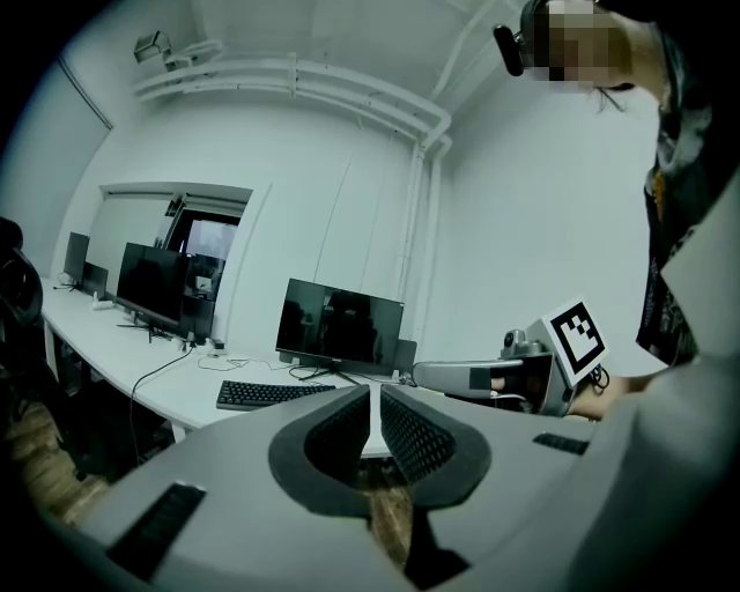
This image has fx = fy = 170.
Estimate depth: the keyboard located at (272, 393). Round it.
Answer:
52 cm
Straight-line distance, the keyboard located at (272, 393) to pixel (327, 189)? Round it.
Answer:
127 cm
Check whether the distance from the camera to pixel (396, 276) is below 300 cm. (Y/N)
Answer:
Y
